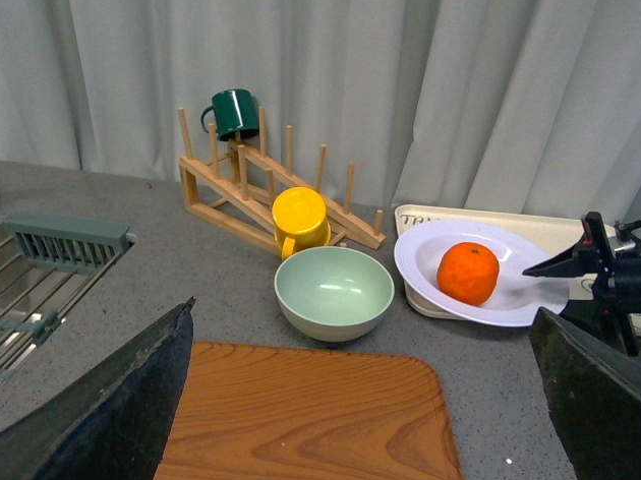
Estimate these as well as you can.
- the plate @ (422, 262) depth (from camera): 0.567 m
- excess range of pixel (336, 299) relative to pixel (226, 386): 0.123 m
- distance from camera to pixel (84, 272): 0.642 m
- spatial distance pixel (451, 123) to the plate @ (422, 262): 0.239 m
